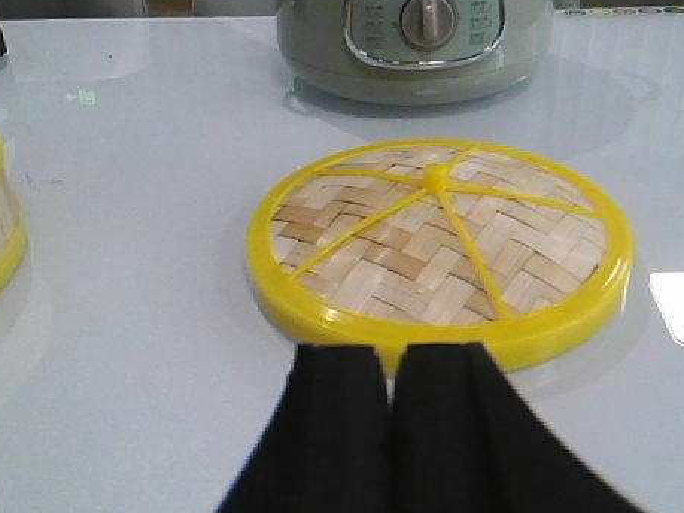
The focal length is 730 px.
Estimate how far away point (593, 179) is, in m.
0.52
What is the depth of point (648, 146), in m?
0.56
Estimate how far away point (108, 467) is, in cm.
30.9
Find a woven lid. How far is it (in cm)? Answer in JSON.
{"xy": [392, 246], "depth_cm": 38.8}
